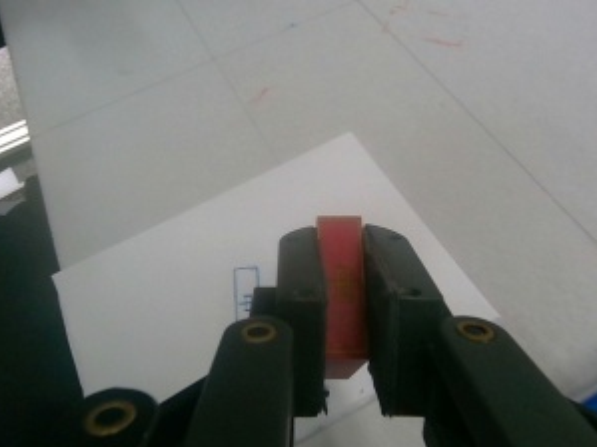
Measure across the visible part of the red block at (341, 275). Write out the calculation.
True span ≈ 4.1 cm
Endpoints: (338, 215), (347, 375)
Span in pixels = √((347 − 338)² + (375 − 215)²) = 160 px
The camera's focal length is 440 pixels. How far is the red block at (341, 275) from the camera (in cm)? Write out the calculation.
Distance = focal length × true span / span in pixels = 440 × 4.1 / 160 = 11.3 cm
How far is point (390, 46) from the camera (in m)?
0.231
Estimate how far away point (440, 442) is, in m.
0.070
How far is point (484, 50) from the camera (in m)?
0.224
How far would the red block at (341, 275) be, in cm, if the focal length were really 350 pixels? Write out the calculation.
Distance = focal length × true span / span in pixels = 350 × 4.1 / 160 = 9.0 cm
